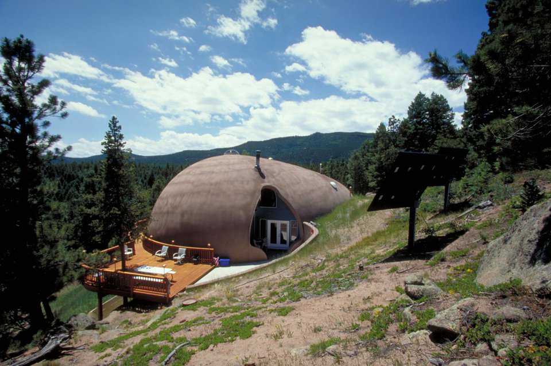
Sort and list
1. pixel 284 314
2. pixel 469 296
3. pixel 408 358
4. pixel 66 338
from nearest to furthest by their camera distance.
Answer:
pixel 408 358, pixel 469 296, pixel 284 314, pixel 66 338

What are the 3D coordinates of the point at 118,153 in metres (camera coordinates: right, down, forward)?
(-7.71, -1.44, 13.44)

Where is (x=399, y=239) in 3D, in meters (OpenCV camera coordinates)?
(4.81, 2.18, 10.59)

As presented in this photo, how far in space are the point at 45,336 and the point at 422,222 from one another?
44.5 ft

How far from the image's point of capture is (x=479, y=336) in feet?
9.98

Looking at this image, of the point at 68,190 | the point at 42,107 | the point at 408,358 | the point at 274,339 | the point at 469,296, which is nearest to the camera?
the point at 408,358

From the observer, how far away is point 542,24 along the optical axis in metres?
3.58

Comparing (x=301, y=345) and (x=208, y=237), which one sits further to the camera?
(x=208, y=237)

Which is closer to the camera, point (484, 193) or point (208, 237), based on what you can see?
point (484, 193)

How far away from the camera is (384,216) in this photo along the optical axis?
15867 millimetres

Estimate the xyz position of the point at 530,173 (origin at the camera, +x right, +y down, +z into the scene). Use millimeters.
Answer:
(10787, -413, 11570)

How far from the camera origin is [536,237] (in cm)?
421

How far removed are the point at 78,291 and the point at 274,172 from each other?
47.3 ft

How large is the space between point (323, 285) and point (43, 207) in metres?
10.3

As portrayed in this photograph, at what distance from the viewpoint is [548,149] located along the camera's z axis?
421 centimetres

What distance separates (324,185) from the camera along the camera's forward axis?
20891 millimetres

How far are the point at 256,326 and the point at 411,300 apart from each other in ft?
10.0

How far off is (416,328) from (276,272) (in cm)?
825

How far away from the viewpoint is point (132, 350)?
19.1 ft

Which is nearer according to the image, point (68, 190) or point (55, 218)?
point (55, 218)

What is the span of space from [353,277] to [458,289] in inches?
124

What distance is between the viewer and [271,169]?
730 inches

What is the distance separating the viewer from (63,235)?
10.4 metres
